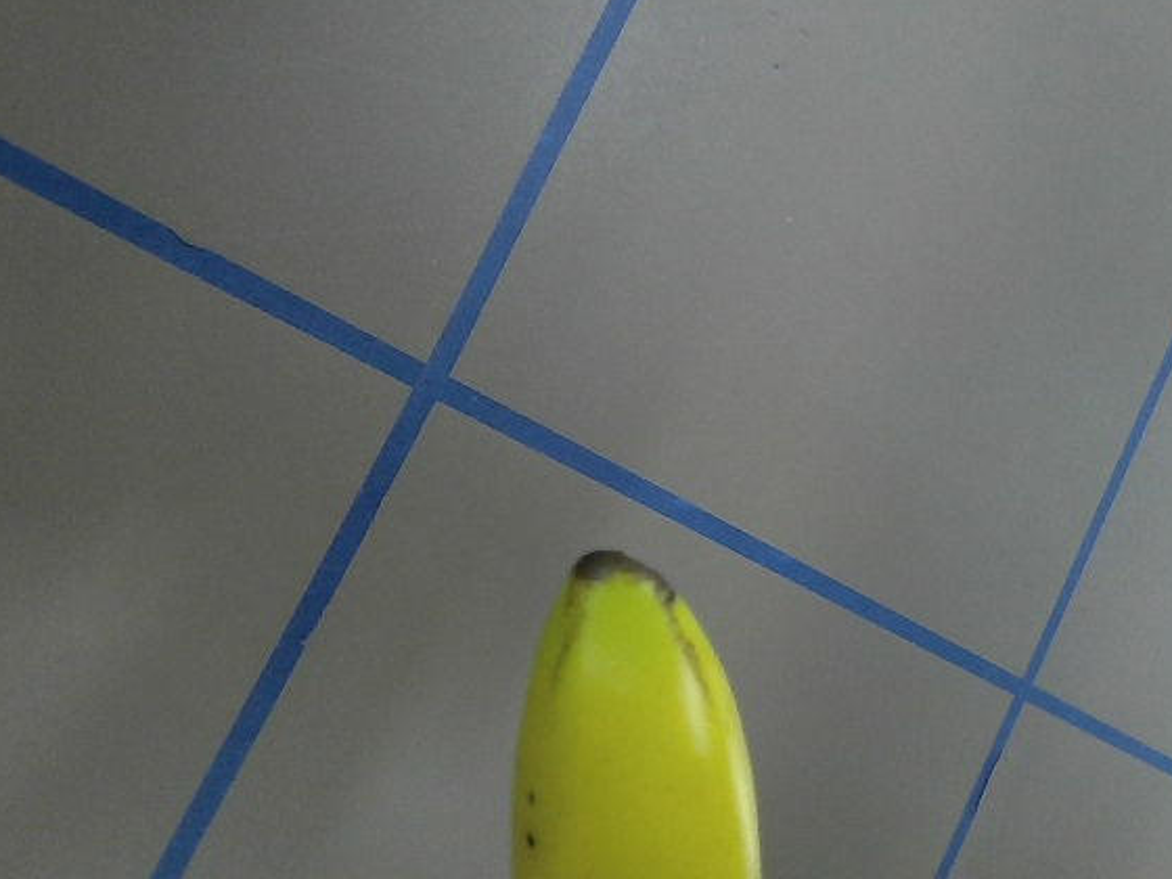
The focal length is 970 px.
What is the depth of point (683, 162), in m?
0.400
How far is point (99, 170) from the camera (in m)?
0.304
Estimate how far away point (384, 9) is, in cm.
33.7
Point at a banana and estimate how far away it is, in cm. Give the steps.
Pixel: (633, 773)
Edges: (524, 714), (737, 714)
Size in pixels = 737 - 524 = 213 px
Real size ≈ 3.8 cm
Distance from the camera = focal length × real size / size in pixels = 970 × 3.8 / 213 = 17.3 cm
